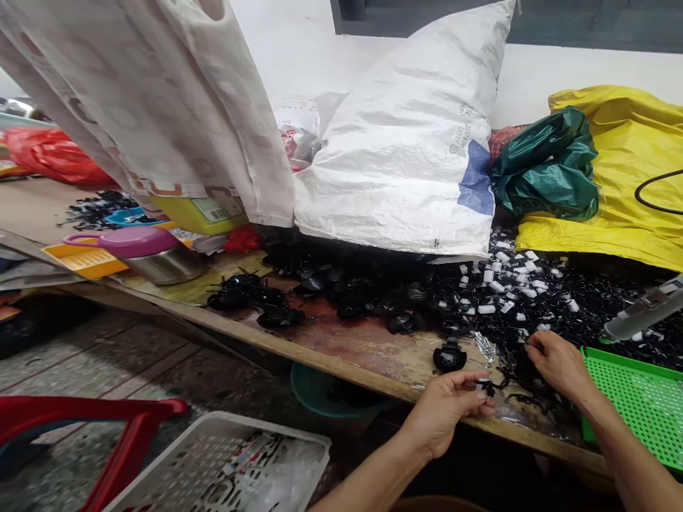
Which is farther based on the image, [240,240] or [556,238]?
[240,240]

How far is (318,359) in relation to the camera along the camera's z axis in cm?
38.7

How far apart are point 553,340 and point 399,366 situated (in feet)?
0.74

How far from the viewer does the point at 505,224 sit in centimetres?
53.6

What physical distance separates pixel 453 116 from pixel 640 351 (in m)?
0.69

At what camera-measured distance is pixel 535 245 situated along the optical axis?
1.186 ft

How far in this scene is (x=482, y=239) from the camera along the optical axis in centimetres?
34.9

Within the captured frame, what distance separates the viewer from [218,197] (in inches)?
19.97

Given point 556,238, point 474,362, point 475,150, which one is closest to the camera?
point 474,362

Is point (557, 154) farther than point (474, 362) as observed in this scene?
Yes

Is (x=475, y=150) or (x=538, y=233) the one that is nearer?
(x=538, y=233)

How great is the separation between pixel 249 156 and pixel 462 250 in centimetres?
36.5

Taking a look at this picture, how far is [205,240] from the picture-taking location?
668mm

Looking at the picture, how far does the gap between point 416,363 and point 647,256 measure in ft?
1.55

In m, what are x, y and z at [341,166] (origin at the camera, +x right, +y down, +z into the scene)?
(0.003, -0.222, 0.463)

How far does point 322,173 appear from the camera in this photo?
468 mm

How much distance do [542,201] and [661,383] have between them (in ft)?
1.54

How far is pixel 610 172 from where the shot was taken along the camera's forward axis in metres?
0.30

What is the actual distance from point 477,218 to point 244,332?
458mm

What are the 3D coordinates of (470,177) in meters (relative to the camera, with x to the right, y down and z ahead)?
(0.245, -0.215, 0.401)

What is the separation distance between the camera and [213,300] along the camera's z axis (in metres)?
0.49

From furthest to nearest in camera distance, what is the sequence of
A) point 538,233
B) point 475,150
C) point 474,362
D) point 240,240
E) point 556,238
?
point 240,240, point 475,150, point 538,233, point 556,238, point 474,362

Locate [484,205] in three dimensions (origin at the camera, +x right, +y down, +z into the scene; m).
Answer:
(0.271, -0.138, 0.390)
